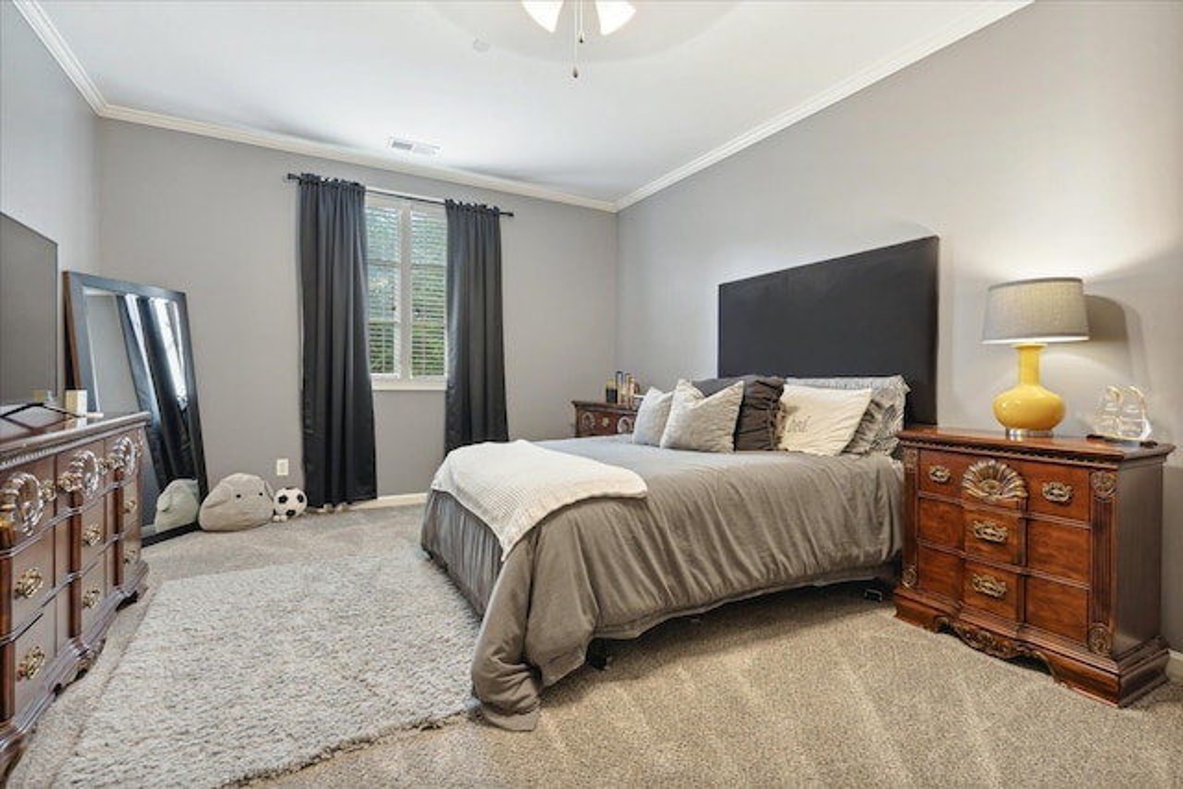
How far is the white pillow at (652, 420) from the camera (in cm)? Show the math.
Endpoints: (657, 388), (644, 445)
Actual size ≈ 32.6 cm
Size in pixels = √((657 - 644)² + (445 - 388)²) = 58 px
Focal length ≈ 550 px
Distance from the camera = focal length × actual size / size in pixels = 550 × 32.6 / 58 = 309.1 cm
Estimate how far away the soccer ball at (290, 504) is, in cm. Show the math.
Endpoints: (273, 504), (308, 504)
Actual size ≈ 24.4 cm
Size in pixels = 308 - 273 = 35 px
Distance from the camera = focal length × actual size / size in pixels = 550 × 24.4 / 35 = 383.4 cm
